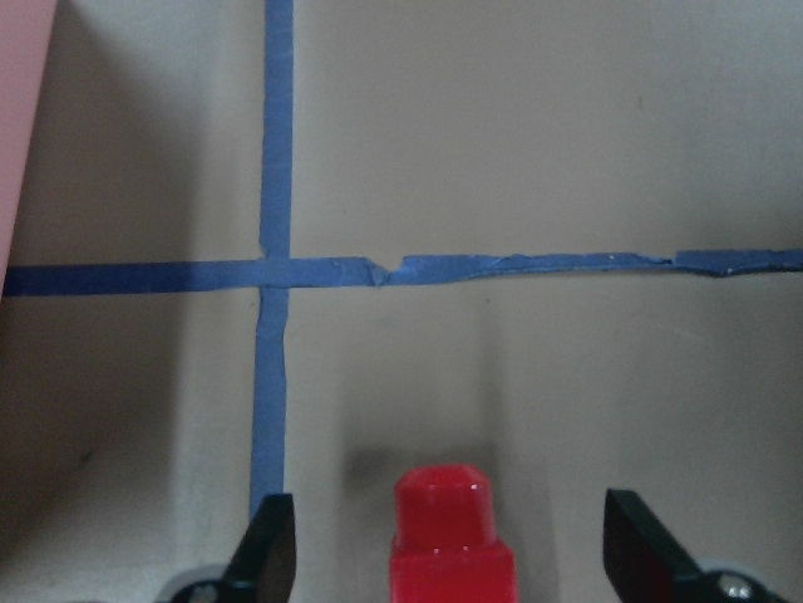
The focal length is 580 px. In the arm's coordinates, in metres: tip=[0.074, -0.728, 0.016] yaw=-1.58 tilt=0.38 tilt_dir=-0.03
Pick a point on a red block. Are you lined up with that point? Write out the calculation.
Red block: at (449, 558)
Where the gripper would land: (446, 511)
Gap right in the picture ~ 0.000 m
Gap up in the picture ~ -0.010 m
Picture right, in the arm's axes = (cos(yaw), sin(yaw)) = (cos(-1.58), sin(-1.58)) = (-0.009, -1.000)
Picture up, in the arm's axes = (-sin(yaw), cos(yaw)) = (1.000, -0.009)
Move = gap right * picture right + gap up * picture up = 0.000 * (-0.009, -1.000) + (-0.010) * (1.000, -0.009) = (-0.010, 0.000) m
Goal = tip + move = (0.074, -0.728) + (-0.010, 0.000) = (0.064, -0.728) m
Distance to move = sqrt((-0.010)**2 + 0.000**2) = 0.010 m
Lined up (within 0.02 m)? 0.010 < 0.02, so yes
